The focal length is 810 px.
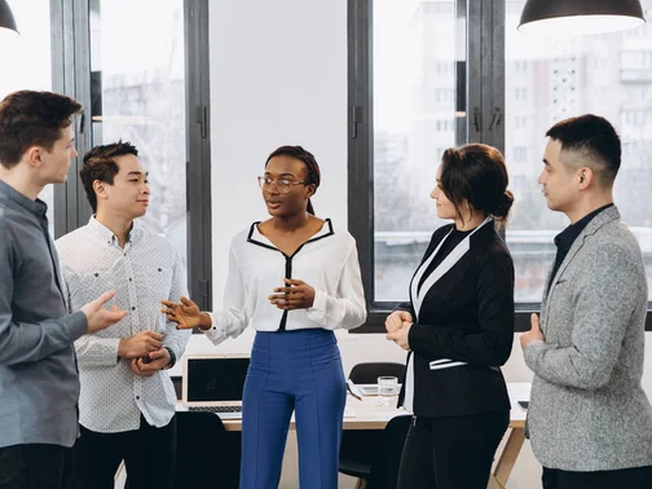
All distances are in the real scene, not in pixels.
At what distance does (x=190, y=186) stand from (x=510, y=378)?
6.45 ft

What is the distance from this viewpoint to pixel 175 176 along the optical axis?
4.36 m

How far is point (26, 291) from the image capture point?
2071mm

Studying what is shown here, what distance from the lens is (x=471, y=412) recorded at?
88.6 inches

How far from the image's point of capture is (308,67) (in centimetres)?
422

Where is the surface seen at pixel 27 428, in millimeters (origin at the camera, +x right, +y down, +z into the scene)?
(-740, 458, 1994)

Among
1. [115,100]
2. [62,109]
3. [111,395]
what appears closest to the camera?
[62,109]

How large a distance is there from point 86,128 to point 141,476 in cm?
222

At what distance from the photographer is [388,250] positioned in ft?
14.5

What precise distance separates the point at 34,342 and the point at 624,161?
3477mm

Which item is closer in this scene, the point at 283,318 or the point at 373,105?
the point at 283,318

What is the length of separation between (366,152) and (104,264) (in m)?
1.97

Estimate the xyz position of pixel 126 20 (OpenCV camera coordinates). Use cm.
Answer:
(-108, -121, 434)

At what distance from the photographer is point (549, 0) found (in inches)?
119

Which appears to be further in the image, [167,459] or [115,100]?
[115,100]

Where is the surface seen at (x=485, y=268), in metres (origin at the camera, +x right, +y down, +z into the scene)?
(0.45, 0.07, 2.29)

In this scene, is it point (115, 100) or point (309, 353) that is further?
point (115, 100)

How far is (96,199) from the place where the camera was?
9.23 ft

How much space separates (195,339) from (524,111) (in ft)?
6.99

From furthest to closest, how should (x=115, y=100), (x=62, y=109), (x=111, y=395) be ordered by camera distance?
(x=115, y=100) > (x=111, y=395) > (x=62, y=109)

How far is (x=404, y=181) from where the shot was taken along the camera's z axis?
4408 millimetres

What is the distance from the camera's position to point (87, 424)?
101 inches

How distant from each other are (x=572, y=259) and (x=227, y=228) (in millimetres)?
2456
